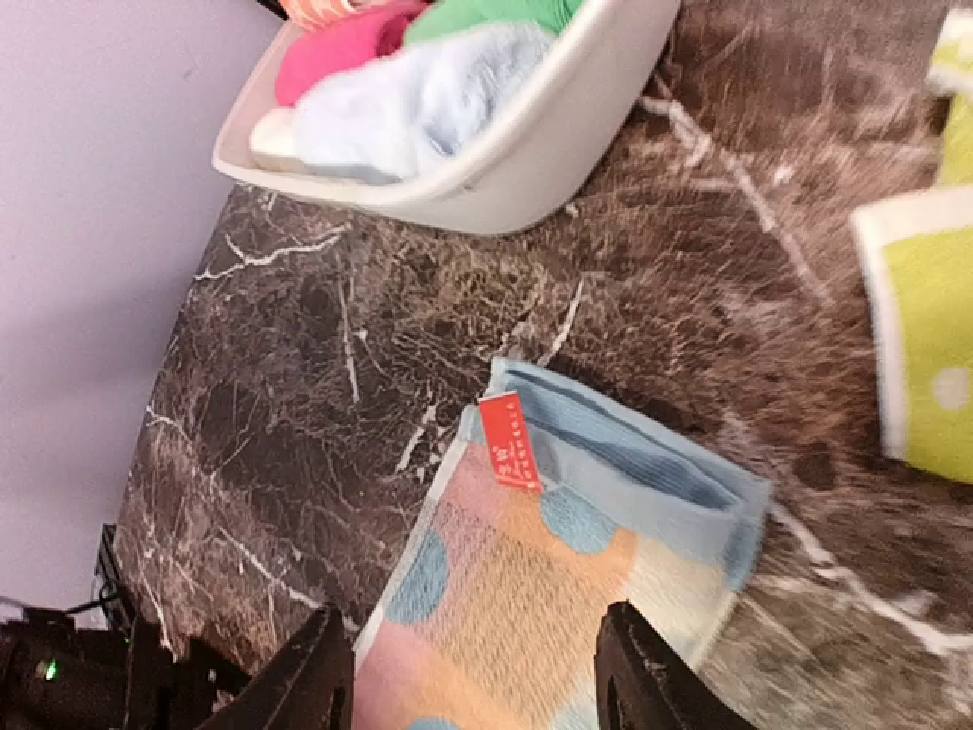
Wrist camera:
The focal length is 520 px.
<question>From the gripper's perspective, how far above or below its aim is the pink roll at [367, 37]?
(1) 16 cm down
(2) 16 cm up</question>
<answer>(2)</answer>
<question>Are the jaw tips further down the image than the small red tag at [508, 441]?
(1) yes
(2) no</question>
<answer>(1)</answer>
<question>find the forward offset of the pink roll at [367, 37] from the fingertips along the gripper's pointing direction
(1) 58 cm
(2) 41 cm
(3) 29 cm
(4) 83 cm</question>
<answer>(3)</answer>
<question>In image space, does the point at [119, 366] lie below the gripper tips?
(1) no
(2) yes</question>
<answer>(1)</answer>
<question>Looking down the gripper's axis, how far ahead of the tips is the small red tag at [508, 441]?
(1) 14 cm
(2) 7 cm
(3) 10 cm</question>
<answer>(3)</answer>
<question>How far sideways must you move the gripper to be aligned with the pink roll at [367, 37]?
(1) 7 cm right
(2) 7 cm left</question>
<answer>(2)</answer>
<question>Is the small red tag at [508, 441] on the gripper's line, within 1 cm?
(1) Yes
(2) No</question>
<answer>(2)</answer>
